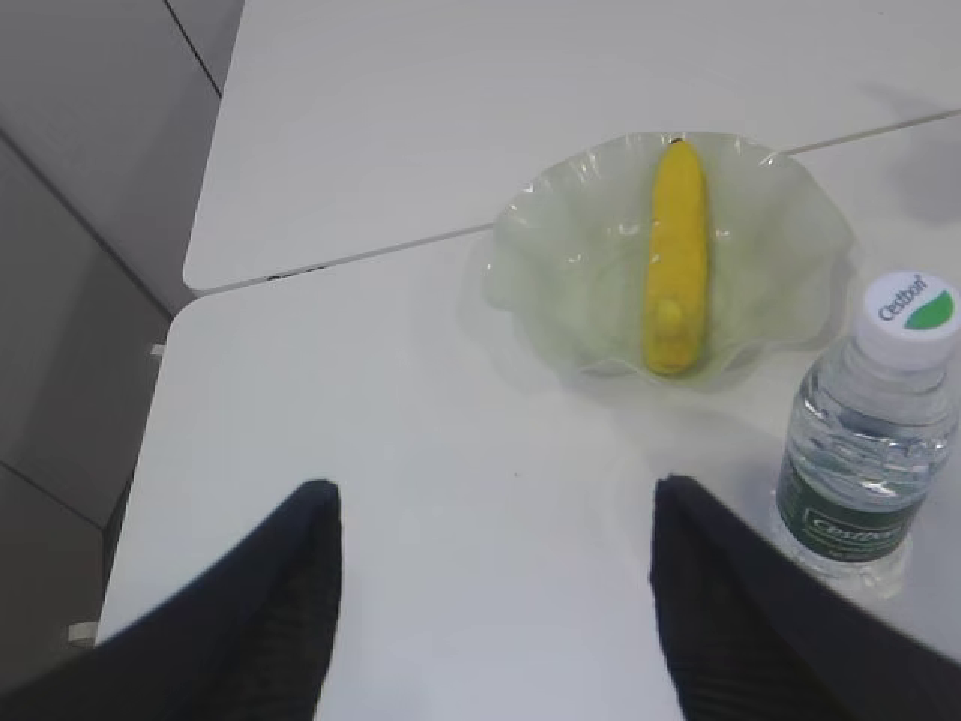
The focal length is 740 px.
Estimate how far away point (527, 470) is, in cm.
43.8
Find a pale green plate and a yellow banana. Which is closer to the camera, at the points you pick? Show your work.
Pale green plate: at (565, 271), depth ≈ 51.8 cm
Yellow banana: at (676, 289), depth ≈ 44.4 cm
Compare the depths: 44.4 < 51.8
Answer: yellow banana
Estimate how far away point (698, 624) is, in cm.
9.7
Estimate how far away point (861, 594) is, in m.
0.35
